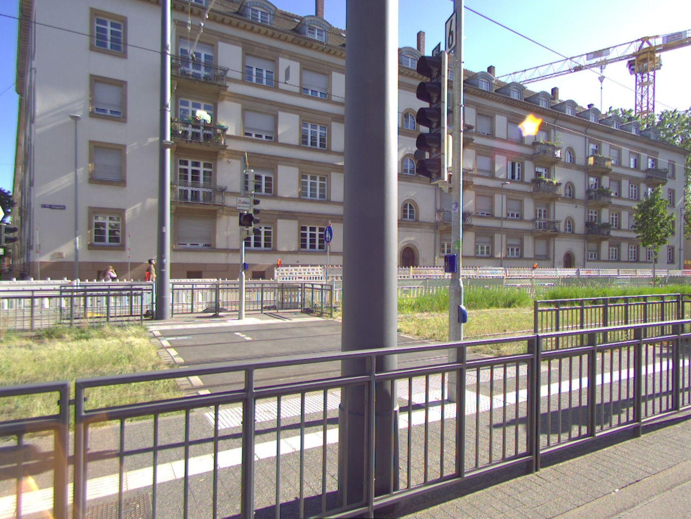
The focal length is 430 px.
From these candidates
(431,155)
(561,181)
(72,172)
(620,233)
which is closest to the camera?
(431,155)

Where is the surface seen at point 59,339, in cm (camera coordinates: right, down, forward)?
(-567, 152, 850)

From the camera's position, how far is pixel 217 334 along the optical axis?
9.04 meters

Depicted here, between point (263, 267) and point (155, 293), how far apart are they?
44.5ft

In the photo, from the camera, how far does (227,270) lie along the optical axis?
2451cm

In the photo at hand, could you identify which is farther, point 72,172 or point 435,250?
point 435,250

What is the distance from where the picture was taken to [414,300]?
15.4 meters

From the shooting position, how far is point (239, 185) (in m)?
25.0

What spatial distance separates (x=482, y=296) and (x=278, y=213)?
45.9 feet

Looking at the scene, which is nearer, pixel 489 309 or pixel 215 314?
pixel 215 314

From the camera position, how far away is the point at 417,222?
31.1 m

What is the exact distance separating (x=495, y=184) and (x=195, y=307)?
2780 centimetres

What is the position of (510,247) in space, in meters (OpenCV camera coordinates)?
(14.29, -1.03, 36.63)

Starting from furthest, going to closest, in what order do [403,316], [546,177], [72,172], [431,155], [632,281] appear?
[546,177] → [632,281] → [72,172] → [403,316] → [431,155]

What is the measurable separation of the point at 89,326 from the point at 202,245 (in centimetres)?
1489

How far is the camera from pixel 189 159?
2364cm

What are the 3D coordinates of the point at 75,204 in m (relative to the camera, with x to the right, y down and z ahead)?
(-13.17, -2.58, 20.95)

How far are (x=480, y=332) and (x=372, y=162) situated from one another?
25.8ft

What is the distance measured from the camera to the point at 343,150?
2.55 metres

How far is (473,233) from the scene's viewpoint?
34113mm

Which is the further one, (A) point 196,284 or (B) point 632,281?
(B) point 632,281

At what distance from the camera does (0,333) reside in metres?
8.59

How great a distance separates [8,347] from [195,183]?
16.6 metres
